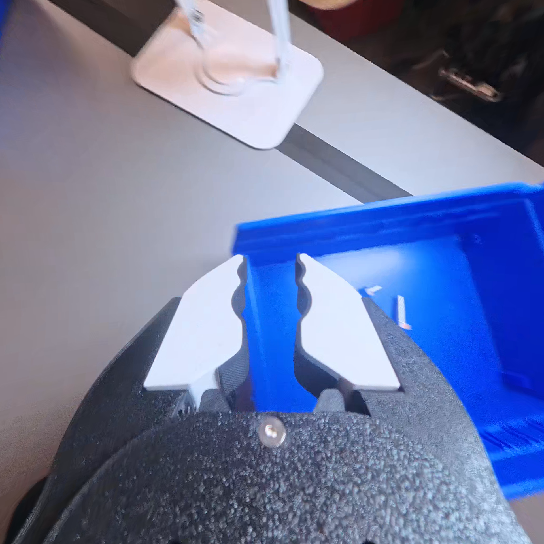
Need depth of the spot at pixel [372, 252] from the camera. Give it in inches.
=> 11.1 in
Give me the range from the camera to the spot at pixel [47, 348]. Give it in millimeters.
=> 256 mm
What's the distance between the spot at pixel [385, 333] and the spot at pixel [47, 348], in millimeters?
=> 346 mm
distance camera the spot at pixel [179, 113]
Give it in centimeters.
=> 30.7 cm
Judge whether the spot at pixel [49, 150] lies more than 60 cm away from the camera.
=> no
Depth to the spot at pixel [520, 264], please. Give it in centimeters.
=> 22.8 cm
